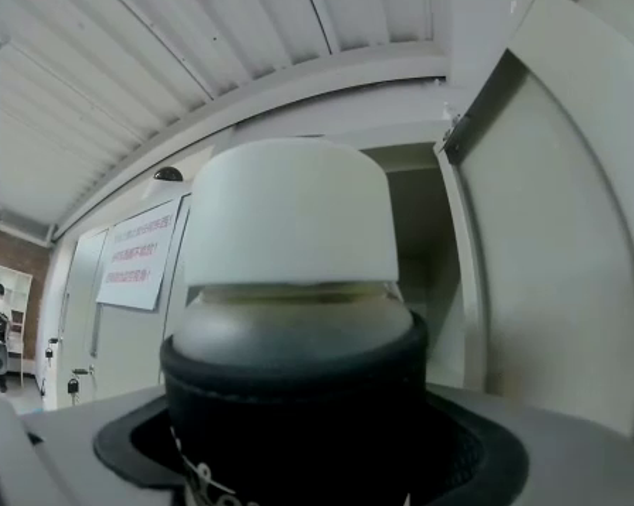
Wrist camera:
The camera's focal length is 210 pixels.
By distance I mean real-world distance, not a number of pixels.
Say how far pixel <102, 212> is from pixel <287, 274>. No need to be exact.
About 2456 mm.

Pixel <249, 110> or pixel <142, 338>, farther from camera?
Pixel <249, 110>.

Locate the scale with one point. Write "N/A" for anything that's not in the picture.
N/A

Where in the image can you see a sleeved cup? Write "N/A" for anything that's not in the picture.
<290, 249>

